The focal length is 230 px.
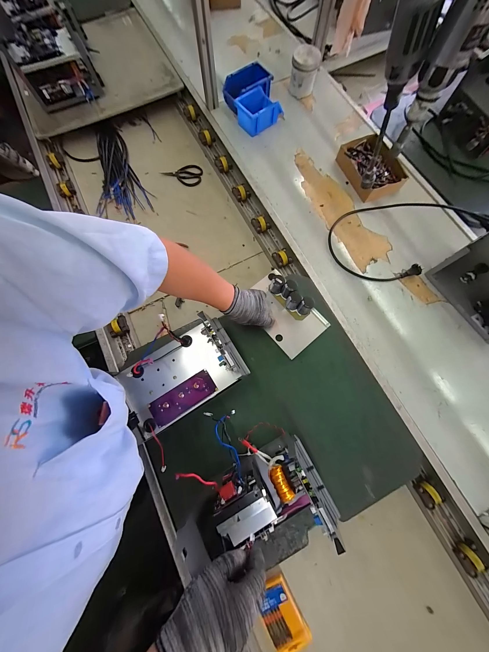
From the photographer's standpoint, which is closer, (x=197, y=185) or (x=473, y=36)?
(x=473, y=36)

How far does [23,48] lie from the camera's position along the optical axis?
772 mm

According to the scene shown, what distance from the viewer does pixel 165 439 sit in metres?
0.540

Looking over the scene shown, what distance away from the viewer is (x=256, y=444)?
54.0cm

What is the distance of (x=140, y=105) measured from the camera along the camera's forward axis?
3.058ft

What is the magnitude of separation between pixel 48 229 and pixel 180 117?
108.9cm

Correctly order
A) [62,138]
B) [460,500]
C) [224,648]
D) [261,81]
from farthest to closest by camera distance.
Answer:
[62,138] → [261,81] → [460,500] → [224,648]

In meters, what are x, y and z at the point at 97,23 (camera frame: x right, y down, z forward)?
(-0.751, -1.543, 1.158)

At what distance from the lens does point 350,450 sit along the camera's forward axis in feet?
1.846

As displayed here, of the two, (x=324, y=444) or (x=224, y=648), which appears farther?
(x=324, y=444)

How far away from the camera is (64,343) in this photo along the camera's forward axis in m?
0.250

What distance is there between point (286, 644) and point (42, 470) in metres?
0.724

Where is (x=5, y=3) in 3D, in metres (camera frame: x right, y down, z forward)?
(-0.922, -1.245, 0.876)

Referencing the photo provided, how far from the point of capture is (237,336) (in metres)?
0.624

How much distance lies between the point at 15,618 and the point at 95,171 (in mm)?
1189

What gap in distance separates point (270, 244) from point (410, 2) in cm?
56.9

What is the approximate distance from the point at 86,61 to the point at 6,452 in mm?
1317

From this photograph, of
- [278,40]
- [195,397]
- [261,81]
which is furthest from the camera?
[278,40]

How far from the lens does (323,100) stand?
0.938 m

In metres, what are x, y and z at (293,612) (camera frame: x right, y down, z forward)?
(0.112, 0.659, 0.523)

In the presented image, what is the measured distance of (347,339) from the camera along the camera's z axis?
2.074ft

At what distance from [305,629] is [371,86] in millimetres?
1938

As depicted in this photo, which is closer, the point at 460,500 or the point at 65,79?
the point at 460,500
